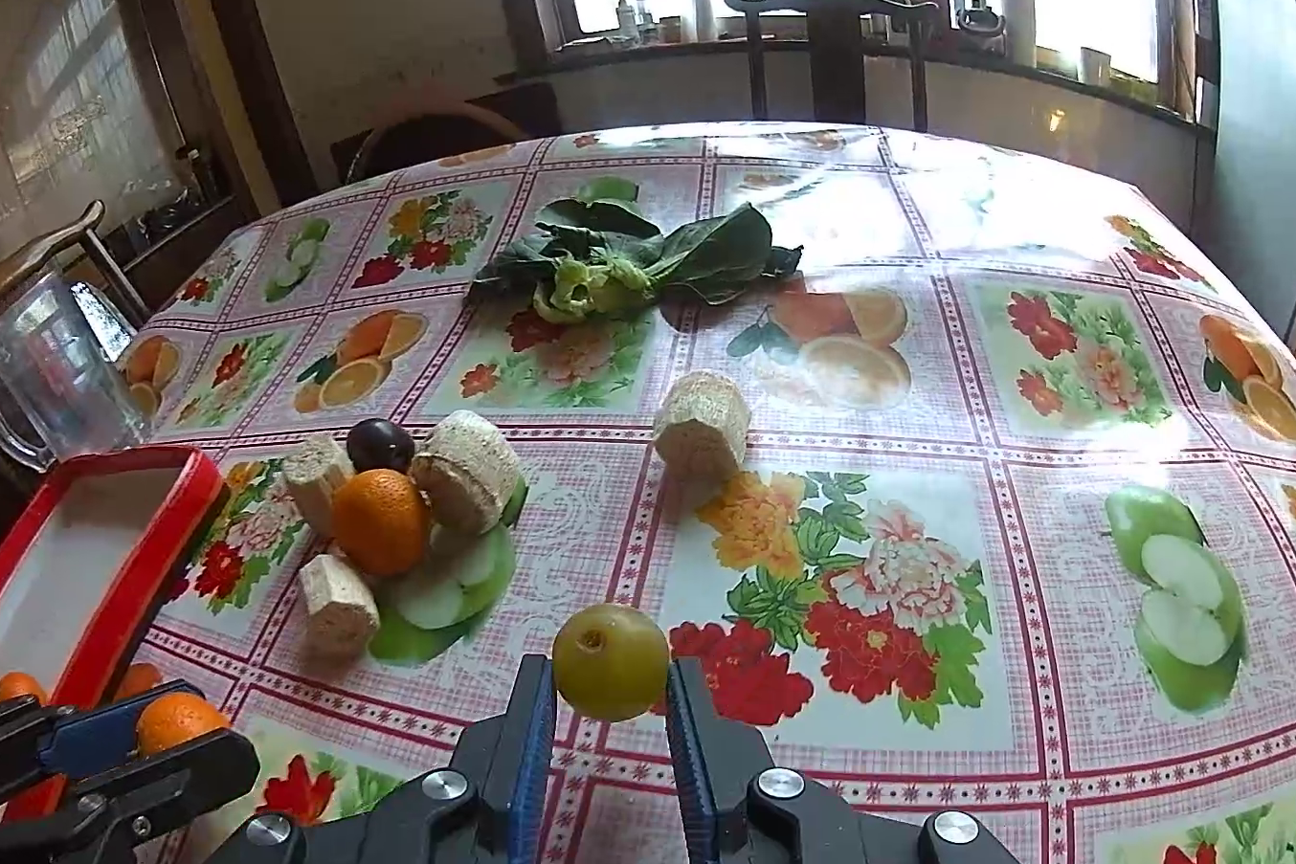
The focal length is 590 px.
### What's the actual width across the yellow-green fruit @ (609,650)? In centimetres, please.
Just about 2.3 centimetres.

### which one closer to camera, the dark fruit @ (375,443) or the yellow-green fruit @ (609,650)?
the yellow-green fruit

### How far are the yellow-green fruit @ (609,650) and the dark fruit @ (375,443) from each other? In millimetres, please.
Straight line: 140 millimetres.

